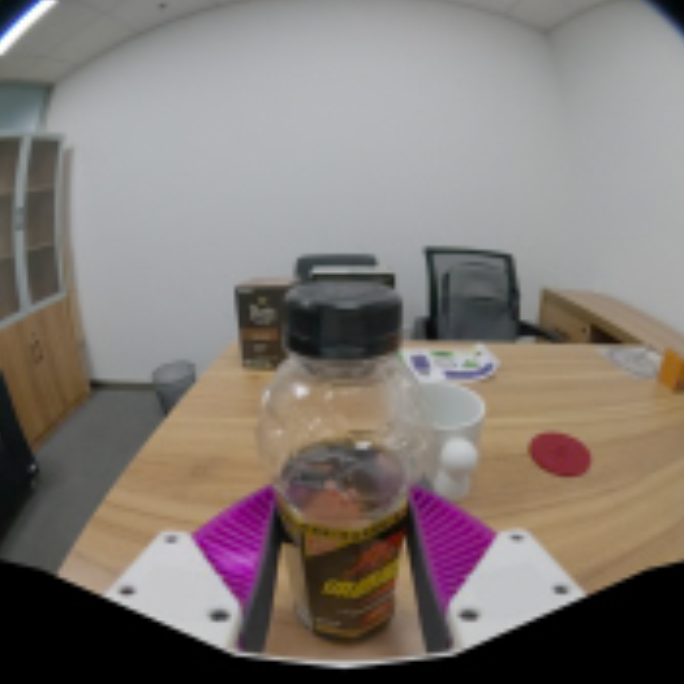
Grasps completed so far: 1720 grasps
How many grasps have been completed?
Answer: 1720 grasps
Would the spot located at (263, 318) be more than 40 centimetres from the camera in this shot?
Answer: yes
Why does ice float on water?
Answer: Ice floats because it is less dense than liquid water.
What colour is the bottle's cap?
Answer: Black
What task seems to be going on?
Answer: A gripper seems to be picking up or moving a bottle at a table.
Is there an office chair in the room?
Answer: Yes, there is an office chair behind the table.
